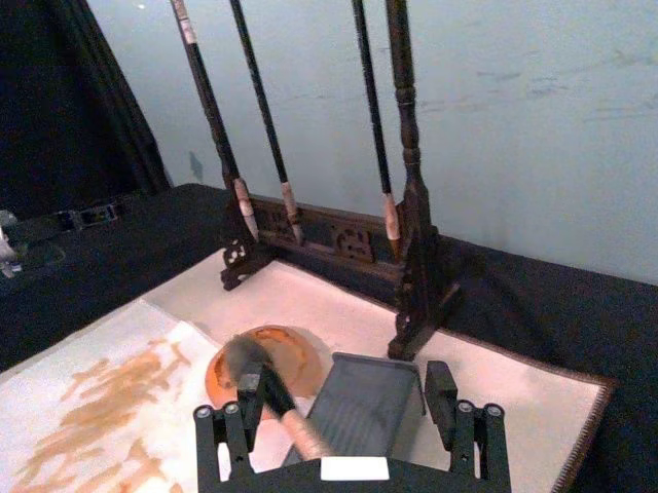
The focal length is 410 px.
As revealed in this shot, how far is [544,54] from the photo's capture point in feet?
1.072

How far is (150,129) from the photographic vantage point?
103.9 centimetres

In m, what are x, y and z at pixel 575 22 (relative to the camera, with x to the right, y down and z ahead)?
(0.188, -0.170, 0.303)

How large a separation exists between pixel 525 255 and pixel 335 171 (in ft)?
0.925

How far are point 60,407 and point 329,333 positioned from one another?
10.38 inches

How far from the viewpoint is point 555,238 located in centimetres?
39.2

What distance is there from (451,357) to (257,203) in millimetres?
258

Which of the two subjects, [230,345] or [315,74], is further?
[315,74]

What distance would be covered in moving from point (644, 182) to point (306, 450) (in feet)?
1.063

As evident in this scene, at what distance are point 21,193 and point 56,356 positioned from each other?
657 millimetres

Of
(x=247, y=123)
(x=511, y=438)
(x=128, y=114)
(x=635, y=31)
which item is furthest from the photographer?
(x=128, y=114)

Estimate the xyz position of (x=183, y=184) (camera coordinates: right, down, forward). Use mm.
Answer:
(-354, -155, 1001)

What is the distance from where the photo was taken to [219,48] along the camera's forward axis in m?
0.650

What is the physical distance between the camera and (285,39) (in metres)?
0.530

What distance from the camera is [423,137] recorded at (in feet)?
1.472

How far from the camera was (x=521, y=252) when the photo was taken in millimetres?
426

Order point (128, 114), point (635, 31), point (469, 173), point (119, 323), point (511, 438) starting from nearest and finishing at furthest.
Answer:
point (511, 438) → point (635, 31) → point (469, 173) → point (119, 323) → point (128, 114)

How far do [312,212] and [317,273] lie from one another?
116 millimetres

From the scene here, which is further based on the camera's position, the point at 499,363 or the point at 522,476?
the point at 499,363

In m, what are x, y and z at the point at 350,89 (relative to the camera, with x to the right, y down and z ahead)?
(0.029, -0.192, 0.494)

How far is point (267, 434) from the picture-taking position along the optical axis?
300 millimetres

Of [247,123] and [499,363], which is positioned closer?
[499,363]

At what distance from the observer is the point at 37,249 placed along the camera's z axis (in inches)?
19.20
